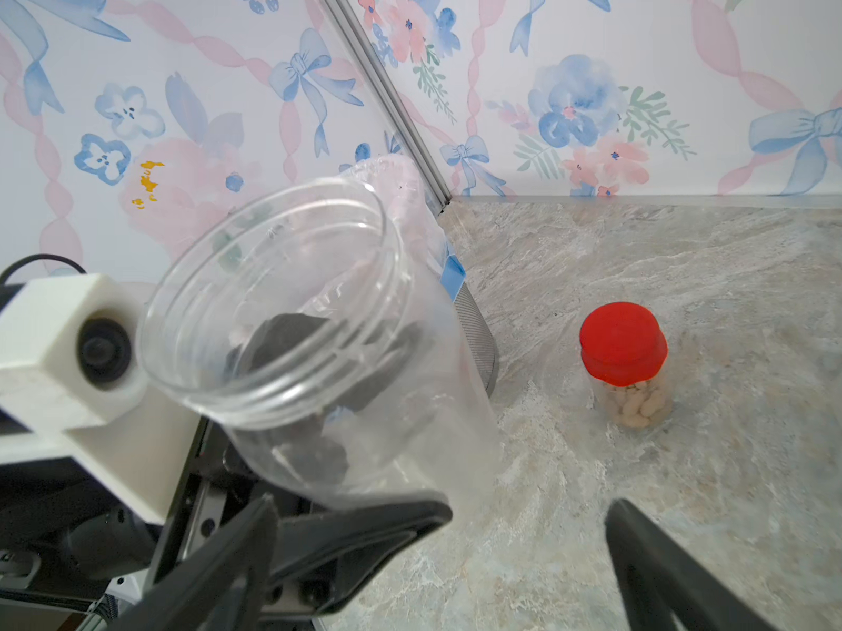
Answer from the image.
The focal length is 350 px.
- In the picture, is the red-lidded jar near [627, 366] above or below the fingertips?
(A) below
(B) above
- B
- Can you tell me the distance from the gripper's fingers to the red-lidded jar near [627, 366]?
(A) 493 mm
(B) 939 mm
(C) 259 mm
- C
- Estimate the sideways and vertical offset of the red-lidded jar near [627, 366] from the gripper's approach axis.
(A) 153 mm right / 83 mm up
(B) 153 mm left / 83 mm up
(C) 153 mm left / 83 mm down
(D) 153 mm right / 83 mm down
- D
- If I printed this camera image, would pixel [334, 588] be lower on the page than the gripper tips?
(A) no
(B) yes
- B
